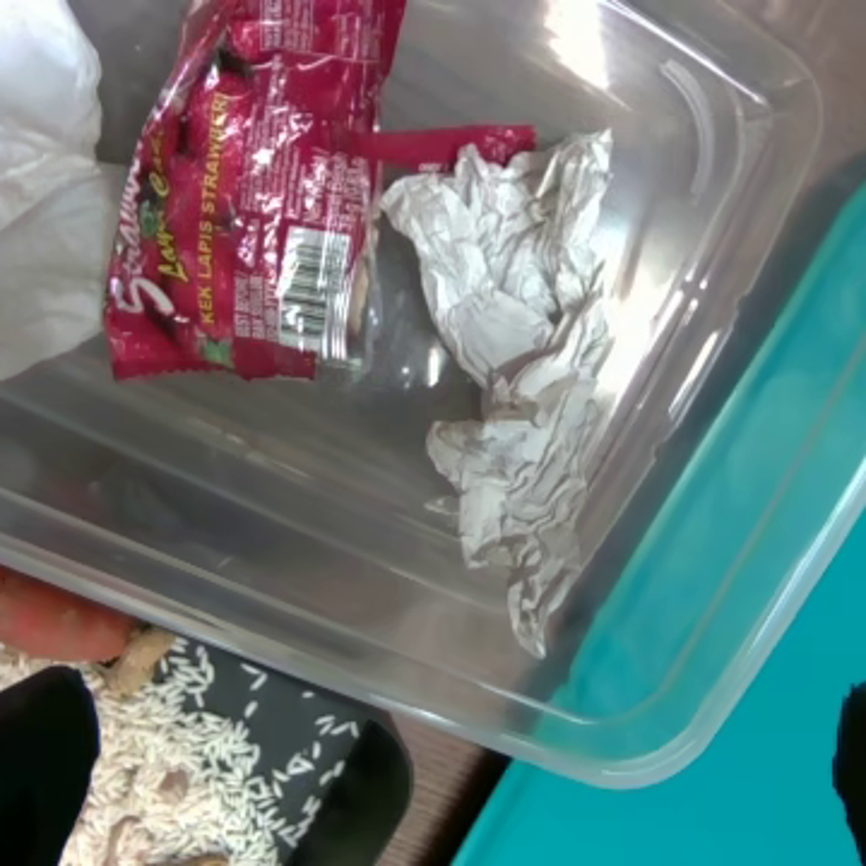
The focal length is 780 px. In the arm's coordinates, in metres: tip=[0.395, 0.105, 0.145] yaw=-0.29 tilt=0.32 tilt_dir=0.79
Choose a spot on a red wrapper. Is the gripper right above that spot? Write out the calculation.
Red wrapper: pixel (253, 193)
Spot straight below the gripper: (391, 463)
Offset right in the picture ≈ -0.036 m
Offset up in the picture ≈ 0.075 m
Picture right, in the arm's axes = (cos(yaw), sin(yaw)) = (cos(-0.29), sin(-0.29)) = (0.958, -0.286)
Picture up, in the arm's axes = (-sin(yaw), cos(yaw)) = (0.286, 0.958)
Move = offset right × picture right + offset up × picture up = -0.036 × (0.958, -0.286) + 0.075 × (0.286, 0.958) = (-0.013, 0.082) m
New position = tip + move = (0.395, 0.105) + (-0.013, 0.082) = (0.382, 0.187) m
Length of the move = √((-0.013)² + 0.082²) = 0.083 m
Lined up (within 0.02 m)? 0.083 ≥ 0.02, so no
